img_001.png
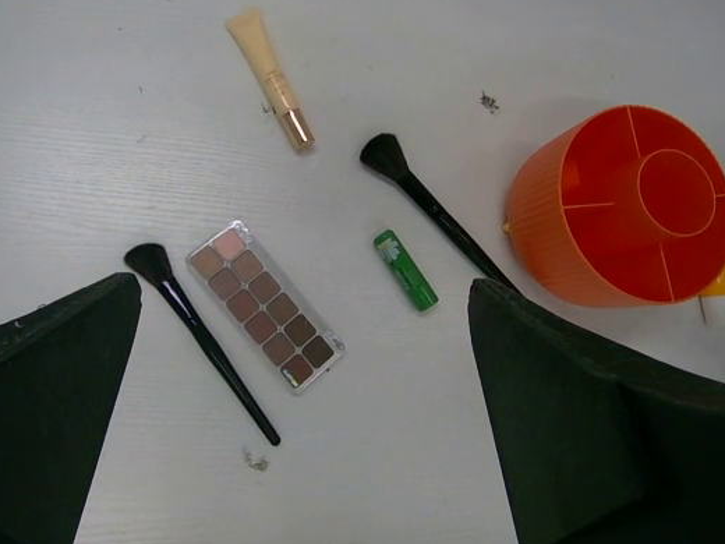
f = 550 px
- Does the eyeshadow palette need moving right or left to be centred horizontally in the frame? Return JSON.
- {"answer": "right"}
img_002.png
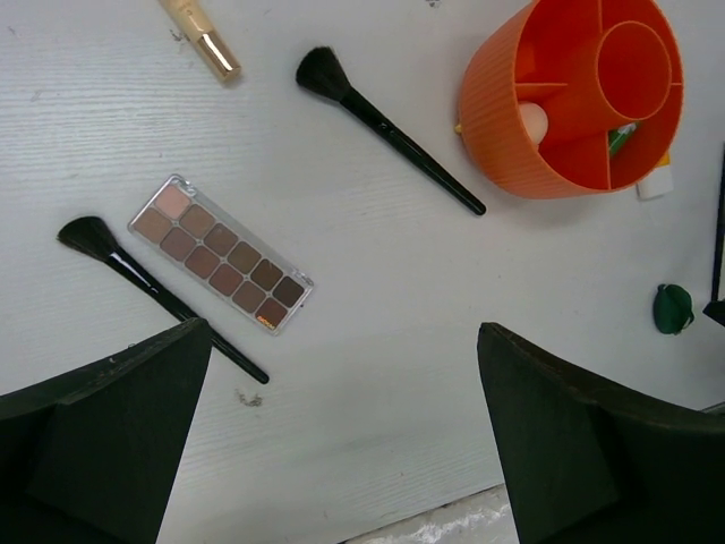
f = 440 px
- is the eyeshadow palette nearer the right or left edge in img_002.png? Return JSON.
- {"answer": "left"}
